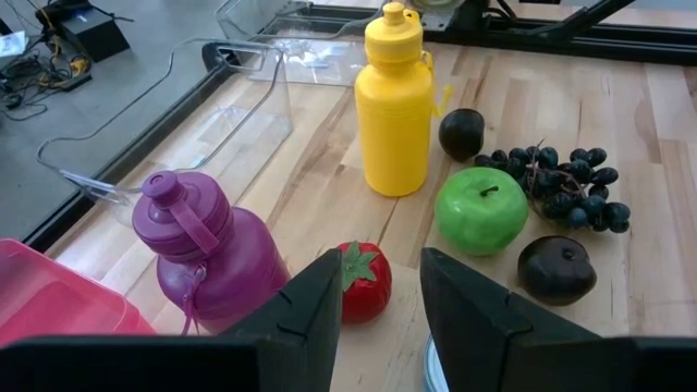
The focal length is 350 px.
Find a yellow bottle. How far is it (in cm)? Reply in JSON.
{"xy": [395, 107], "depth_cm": 30.6}
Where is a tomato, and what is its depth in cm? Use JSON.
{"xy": [364, 261], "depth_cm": 28.5}
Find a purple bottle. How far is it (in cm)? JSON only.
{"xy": [221, 267], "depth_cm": 19.6}
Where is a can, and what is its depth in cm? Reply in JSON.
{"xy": [433, 376], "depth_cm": 26.3}
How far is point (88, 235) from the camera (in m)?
0.414
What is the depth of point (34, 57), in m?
2.738
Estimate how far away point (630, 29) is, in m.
0.542
